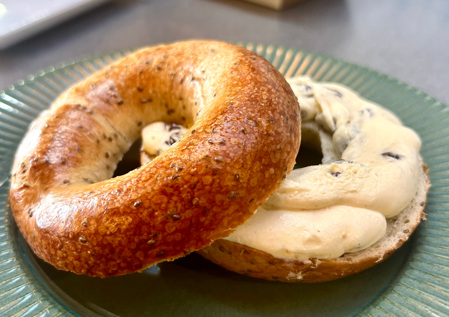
(1) How wide do my fingers need to spread to hold the cream cheese spread located at column 336, row 185?
1: 4 cm
2: 8 cm
3: 2 cm
Solution: 2
(2) From end to end, how long is the bagel located at column 173, row 179?
1: 6 cm
2: 33 cm
3: 10 cm
4: 19 cm
Solution: 3
(3) Please tell me the depth of the bottom bagel half located at column 317, row 265 as seen from the camera.
1: 18 cm
2: 9 cm
3: 39 cm
4: 4 cm
Solution: 1
